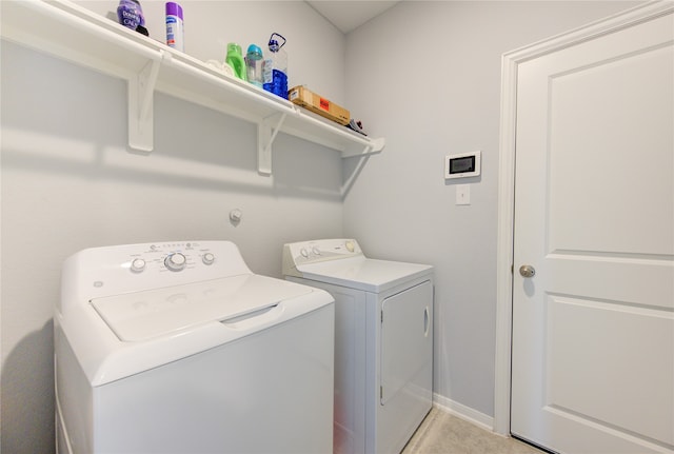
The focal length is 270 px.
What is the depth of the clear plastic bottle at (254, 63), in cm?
139.3
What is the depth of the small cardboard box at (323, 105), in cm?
152.6
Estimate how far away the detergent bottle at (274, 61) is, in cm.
143.2
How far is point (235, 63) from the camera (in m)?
1.30
